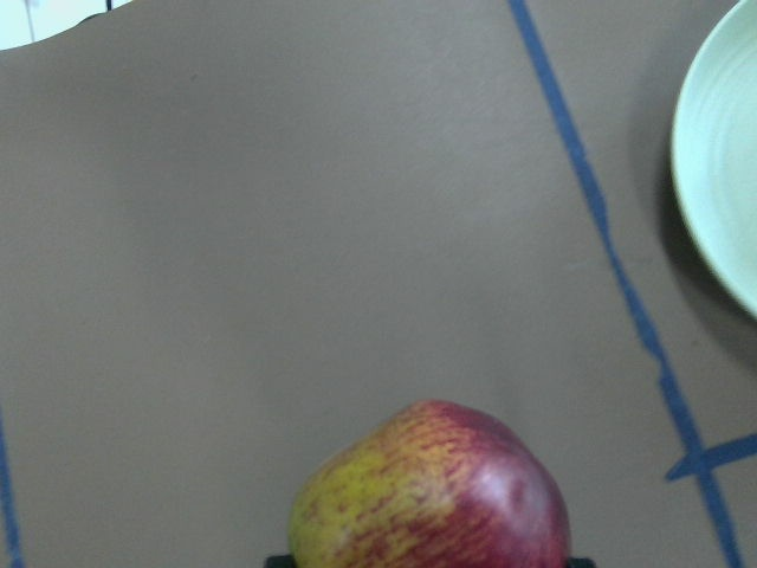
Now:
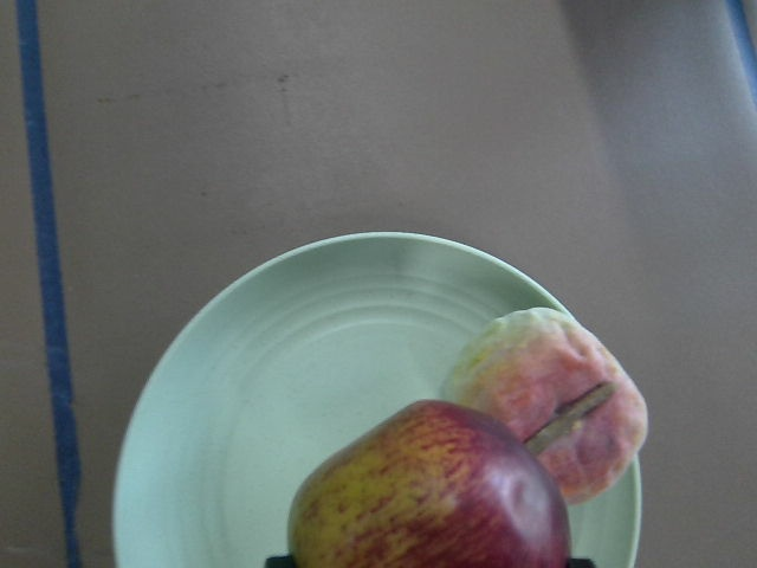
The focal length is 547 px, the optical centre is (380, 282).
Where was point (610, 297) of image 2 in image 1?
out of view
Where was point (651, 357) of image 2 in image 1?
out of view
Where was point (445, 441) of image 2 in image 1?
moved
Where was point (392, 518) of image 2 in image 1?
moved
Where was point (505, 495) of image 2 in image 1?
moved
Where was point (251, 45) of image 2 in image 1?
out of view
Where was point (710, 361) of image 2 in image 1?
out of view
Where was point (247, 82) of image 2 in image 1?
out of view
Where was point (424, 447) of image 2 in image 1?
moved
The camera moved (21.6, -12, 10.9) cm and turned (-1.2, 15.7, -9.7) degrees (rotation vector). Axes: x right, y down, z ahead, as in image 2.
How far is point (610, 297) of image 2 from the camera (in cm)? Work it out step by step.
Match in image 1: out of view, so can't triangulate
Depth by eye ≈ 28.0 cm
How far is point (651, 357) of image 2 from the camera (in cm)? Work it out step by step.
Match in image 1: out of view, so can't triangulate
Depth by eye ≈ 27.9 cm
